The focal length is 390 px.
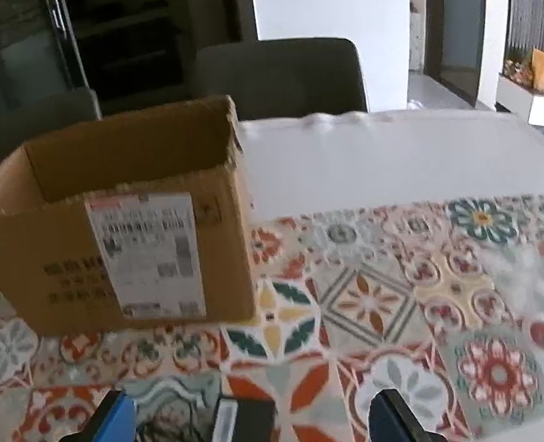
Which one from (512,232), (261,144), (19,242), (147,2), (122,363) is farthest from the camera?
(147,2)

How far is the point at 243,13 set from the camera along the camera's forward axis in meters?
1.30

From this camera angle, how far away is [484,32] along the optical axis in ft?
7.68

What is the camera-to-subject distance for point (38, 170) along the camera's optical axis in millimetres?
379

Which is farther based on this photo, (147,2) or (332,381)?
(147,2)

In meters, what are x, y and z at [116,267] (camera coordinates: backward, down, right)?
(-0.286, 0.033, -0.120)

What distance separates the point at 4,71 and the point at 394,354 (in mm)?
1808

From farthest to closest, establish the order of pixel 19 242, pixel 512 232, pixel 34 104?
1. pixel 34 104
2. pixel 512 232
3. pixel 19 242

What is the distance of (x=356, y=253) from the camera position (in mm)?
399

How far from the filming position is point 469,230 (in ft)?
1.37

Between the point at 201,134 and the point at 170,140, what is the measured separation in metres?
0.03

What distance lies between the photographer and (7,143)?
2.288 feet

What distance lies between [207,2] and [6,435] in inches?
63.96

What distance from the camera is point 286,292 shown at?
0.36 meters

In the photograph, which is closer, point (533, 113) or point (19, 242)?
point (19, 242)

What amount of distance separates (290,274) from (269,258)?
0.105 ft

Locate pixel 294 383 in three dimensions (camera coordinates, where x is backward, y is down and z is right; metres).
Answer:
(-0.285, 0.125, 0.018)

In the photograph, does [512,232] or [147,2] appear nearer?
[512,232]

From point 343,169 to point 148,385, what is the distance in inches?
15.01

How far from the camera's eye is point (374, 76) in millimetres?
1512

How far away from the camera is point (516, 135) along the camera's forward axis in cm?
63.3

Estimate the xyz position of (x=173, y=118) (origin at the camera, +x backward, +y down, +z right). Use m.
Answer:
(-0.367, -0.103, -0.093)

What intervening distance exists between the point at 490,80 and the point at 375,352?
2878 mm
